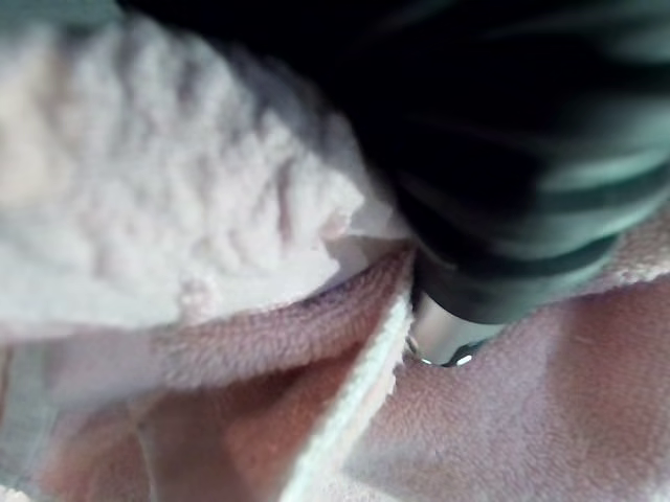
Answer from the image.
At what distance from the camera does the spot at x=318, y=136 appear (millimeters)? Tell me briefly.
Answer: Along the camera's viewing axis, the spot at x=318, y=136 is 68 mm out.
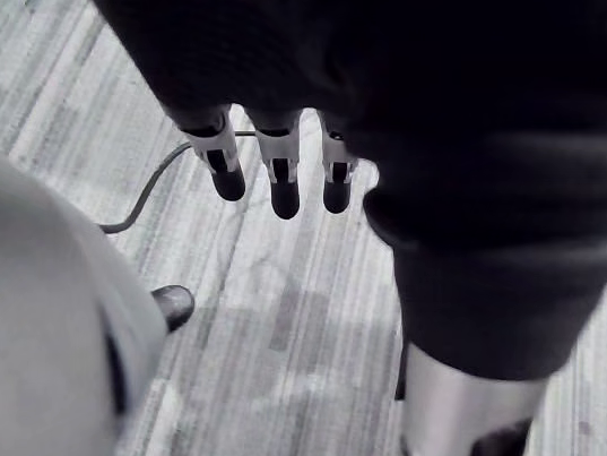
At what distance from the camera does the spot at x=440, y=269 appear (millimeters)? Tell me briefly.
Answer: Along the camera's viewing axis, the spot at x=440, y=269 is 69 mm out.
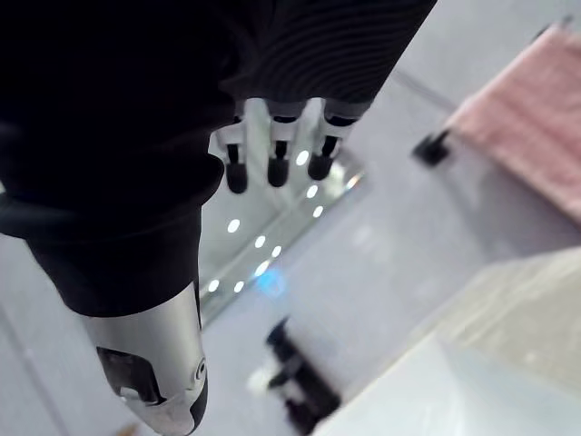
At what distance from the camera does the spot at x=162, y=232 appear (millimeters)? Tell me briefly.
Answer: Along the camera's viewing axis, the spot at x=162, y=232 is 61 mm out.
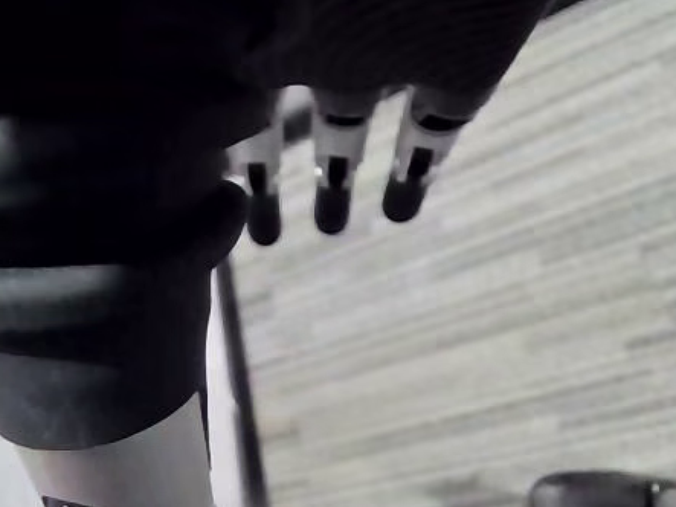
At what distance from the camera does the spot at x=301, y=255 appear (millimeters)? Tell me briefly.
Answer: Along the camera's viewing axis, the spot at x=301, y=255 is 752 mm out.
